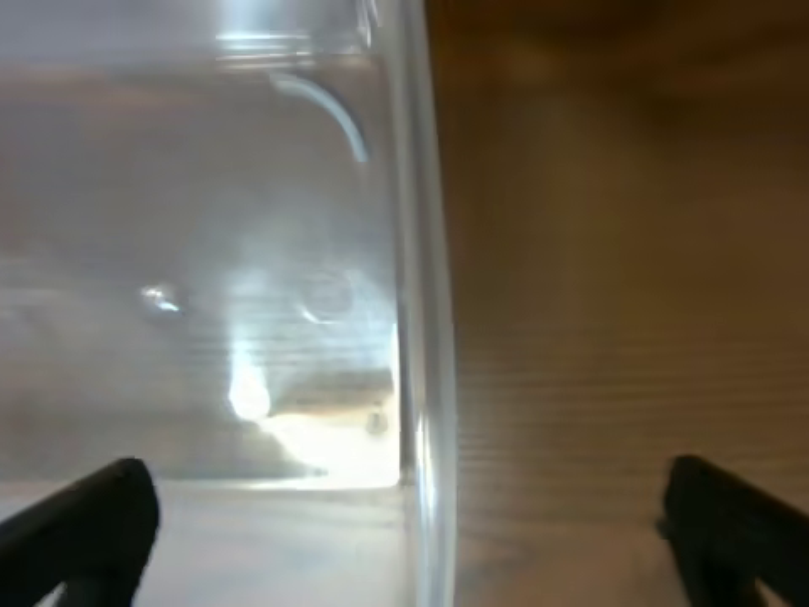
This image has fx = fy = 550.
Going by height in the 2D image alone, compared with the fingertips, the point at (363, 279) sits higher.
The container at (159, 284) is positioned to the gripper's left.
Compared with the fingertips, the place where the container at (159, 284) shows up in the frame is higher.
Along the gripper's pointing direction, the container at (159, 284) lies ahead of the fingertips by 114 millimeters.
